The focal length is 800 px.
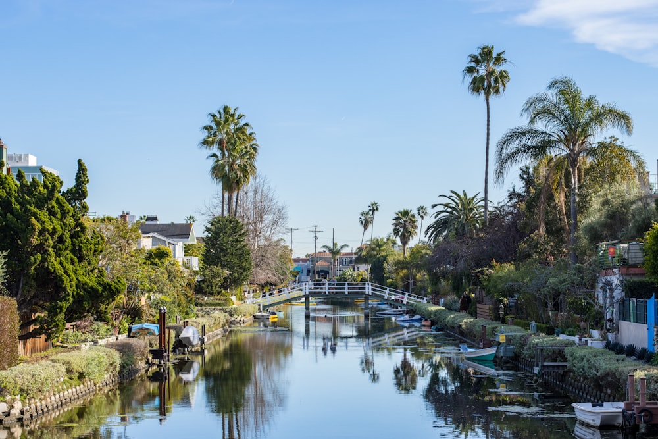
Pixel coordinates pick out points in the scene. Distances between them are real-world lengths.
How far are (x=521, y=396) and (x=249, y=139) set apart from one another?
50321 mm

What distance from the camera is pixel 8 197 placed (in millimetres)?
27828

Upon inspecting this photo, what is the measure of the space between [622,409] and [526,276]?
21.3 m

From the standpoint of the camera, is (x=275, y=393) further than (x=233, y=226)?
No

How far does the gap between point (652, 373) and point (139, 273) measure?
27410 millimetres

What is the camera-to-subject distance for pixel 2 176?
2845 cm

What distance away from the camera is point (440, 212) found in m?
77.1

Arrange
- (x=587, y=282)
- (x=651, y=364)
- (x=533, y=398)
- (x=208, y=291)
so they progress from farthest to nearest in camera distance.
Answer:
(x=208, y=291), (x=587, y=282), (x=533, y=398), (x=651, y=364)

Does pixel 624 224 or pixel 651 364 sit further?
pixel 624 224

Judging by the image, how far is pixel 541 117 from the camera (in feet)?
131

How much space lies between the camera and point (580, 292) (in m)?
34.9

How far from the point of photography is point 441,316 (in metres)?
62.6

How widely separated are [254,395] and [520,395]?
401 inches

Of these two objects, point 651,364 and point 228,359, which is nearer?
point 651,364

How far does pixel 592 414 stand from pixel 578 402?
205 inches

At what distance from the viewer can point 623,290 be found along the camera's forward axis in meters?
30.9

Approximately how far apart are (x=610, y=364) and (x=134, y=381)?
64.1 feet

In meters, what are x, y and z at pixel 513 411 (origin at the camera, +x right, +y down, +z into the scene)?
(6.21, 6.45, 26.88)

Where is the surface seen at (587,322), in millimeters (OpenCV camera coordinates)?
(11150, 4420, 34375)

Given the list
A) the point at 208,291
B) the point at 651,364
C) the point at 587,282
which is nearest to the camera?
the point at 651,364

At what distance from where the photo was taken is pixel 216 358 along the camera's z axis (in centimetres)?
4375

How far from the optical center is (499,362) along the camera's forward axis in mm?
39094

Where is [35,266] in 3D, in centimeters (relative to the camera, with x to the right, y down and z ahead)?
(-1001, 162, 2725)
